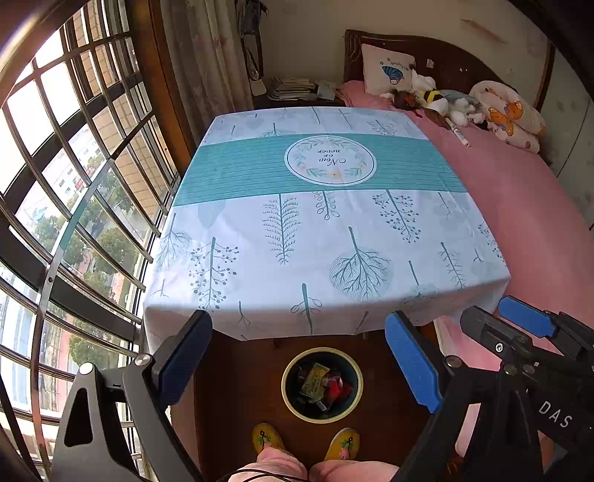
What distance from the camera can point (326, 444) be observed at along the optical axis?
639mm

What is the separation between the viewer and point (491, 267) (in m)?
0.307

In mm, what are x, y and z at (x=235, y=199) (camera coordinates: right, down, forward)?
(-112, -97, 410)

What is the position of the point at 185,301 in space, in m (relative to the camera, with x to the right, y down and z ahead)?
(-0.163, 0.075, 0.303)

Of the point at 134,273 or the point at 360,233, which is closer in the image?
the point at 360,233

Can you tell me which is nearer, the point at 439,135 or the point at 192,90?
the point at 192,90

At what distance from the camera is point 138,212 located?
66.4 cm

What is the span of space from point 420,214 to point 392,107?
96.1 cm

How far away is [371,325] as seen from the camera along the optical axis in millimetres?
380

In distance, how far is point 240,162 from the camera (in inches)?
18.70

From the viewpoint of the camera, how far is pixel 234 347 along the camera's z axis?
0.870m

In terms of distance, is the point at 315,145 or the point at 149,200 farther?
the point at 149,200

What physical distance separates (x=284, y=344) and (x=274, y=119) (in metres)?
0.820

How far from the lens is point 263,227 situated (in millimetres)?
370

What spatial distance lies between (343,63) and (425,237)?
1506mm

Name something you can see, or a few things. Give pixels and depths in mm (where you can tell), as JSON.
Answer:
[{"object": "round bin", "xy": [286, 393], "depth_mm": 569}, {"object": "barred window", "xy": [74, 185]}, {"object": "pink bed", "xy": [538, 207]}]

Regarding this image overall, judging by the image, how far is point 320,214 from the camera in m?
0.380

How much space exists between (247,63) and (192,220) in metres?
1.054
